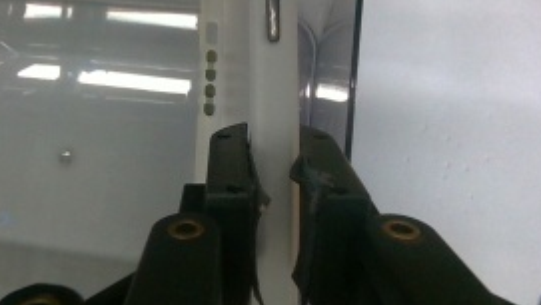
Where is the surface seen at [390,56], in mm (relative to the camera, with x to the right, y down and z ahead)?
(55, -45, 209)

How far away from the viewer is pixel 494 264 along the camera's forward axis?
0.639ft

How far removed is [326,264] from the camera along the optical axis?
0.264 feet

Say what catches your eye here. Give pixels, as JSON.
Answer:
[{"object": "phone", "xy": [248, 50]}]

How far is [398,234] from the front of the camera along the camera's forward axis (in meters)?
0.075

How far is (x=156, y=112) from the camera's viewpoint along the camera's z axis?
0.666ft

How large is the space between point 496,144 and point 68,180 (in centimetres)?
19.5

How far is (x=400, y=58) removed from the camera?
0.685ft

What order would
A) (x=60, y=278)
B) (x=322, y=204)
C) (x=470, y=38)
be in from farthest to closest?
(x=470, y=38) > (x=60, y=278) > (x=322, y=204)

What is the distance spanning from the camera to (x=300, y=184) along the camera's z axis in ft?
0.287

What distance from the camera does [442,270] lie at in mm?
66

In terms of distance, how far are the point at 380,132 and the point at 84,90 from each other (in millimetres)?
142

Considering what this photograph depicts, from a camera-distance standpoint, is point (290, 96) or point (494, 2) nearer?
point (290, 96)

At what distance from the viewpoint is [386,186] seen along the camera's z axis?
19.9 centimetres

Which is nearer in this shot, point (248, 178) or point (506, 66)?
point (248, 178)

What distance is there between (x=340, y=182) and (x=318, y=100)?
0.410 feet

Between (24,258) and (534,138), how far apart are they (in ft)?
0.774

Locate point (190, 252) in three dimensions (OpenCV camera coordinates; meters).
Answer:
(-0.012, 0.015, 0.066)
